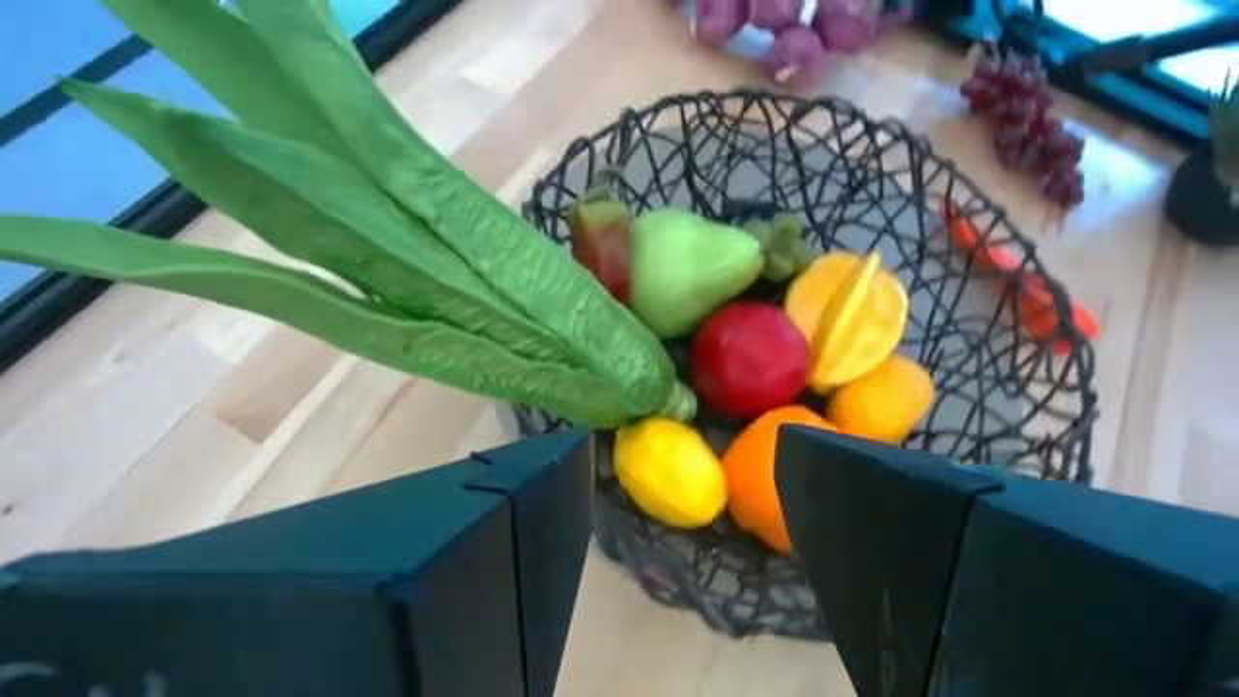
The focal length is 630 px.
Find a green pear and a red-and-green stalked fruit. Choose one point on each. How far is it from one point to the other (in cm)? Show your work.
Green pear: pixel (699, 260), depth: about 36.3 cm
Red-and-green stalked fruit: pixel (601, 219), depth: about 34.3 cm
Offset in the image plane: about 5.9 cm
Depth offset = 36.3 - 34.3 = 2.0 cm
Distance = sqrt(offset in the image plane^2 + depth offset^2) = sqrt(5.9^2 + 2.0^2) = 6.2 cm
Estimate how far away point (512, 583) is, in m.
0.064
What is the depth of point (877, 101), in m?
0.565
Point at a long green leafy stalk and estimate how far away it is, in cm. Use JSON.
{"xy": [475, 310], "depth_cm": 21.2}
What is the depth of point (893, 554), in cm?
7.5
